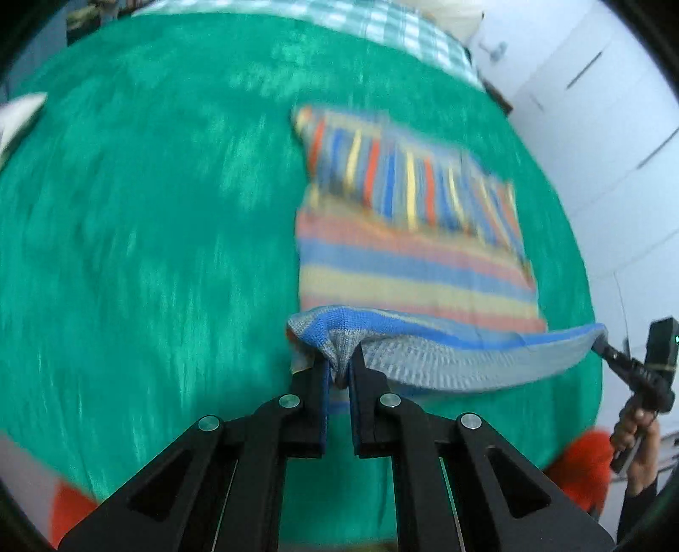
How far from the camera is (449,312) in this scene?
244 mm

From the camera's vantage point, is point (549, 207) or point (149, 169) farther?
point (549, 207)

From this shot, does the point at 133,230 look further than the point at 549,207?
No

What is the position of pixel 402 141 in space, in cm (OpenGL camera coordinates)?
(9.8, 20.5, -34.0)

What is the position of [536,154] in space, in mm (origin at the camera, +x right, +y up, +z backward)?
(1336, 840, -1213)

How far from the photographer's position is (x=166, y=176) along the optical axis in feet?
0.654

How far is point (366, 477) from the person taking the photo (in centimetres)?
16.0

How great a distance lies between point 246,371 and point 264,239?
0.350 feet

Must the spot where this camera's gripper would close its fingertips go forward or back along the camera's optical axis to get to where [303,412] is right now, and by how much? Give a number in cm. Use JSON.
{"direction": "back", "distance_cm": 5.7}

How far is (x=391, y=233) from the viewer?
0.258 metres

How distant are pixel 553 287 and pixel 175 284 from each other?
0.560 m

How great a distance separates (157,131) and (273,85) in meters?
0.193

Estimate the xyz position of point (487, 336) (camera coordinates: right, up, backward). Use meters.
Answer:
(0.167, -0.062, -0.250)

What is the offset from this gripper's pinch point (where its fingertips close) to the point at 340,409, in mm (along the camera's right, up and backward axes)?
(3, -59, -43)

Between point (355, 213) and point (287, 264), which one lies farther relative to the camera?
point (355, 213)

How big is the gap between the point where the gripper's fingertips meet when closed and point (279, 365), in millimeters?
66

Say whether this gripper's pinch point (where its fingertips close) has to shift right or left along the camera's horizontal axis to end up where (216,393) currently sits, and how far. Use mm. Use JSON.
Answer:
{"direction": "left", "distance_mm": 81}

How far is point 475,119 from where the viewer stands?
55.0 cm

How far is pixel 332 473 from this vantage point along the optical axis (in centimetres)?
15.4

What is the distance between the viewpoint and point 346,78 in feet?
1.283

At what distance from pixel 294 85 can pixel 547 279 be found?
0.546 m

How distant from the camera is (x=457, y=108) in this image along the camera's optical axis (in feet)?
1.757

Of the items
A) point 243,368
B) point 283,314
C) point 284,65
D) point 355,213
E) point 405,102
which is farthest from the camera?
point 405,102

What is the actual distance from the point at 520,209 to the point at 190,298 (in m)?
0.555

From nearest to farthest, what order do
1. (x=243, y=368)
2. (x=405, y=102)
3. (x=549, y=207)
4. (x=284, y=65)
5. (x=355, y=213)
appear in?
(x=243, y=368)
(x=355, y=213)
(x=284, y=65)
(x=405, y=102)
(x=549, y=207)

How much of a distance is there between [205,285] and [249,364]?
67mm

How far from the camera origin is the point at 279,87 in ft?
1.017
